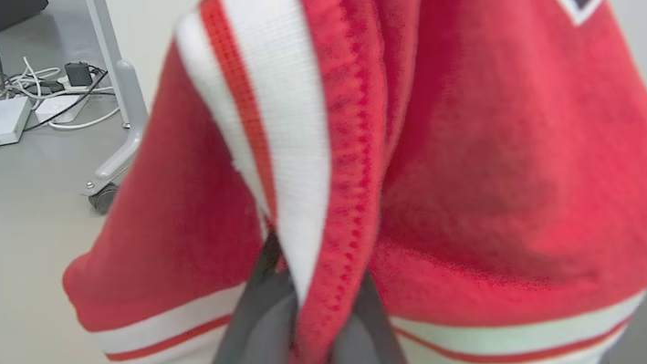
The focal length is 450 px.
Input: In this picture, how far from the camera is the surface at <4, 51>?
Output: 1.61m
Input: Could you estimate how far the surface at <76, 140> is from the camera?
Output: 1.10m
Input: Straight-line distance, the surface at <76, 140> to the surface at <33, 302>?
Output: 0.51m
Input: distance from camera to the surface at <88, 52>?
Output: 1.57m
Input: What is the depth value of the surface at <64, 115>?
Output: 1.19m
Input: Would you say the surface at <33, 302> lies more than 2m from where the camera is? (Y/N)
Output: N
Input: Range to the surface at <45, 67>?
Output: 1.48m
